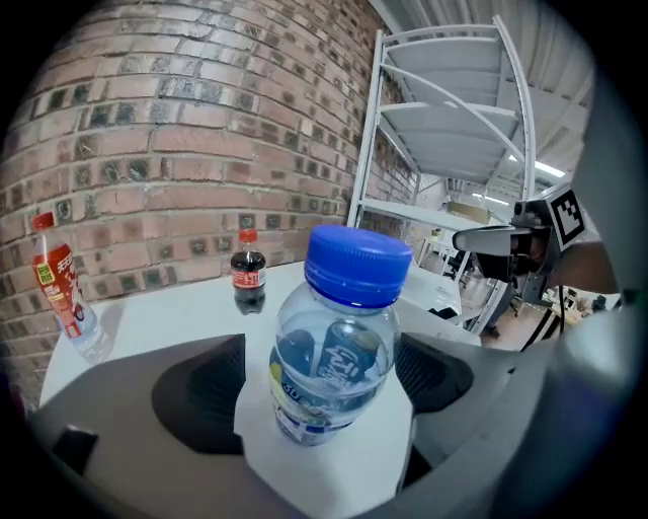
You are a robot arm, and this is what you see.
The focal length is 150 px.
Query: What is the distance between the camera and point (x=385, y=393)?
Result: 18.1 centimetres
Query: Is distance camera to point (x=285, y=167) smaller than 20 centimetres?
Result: No
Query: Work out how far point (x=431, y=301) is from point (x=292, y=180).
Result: 85.9 centimetres
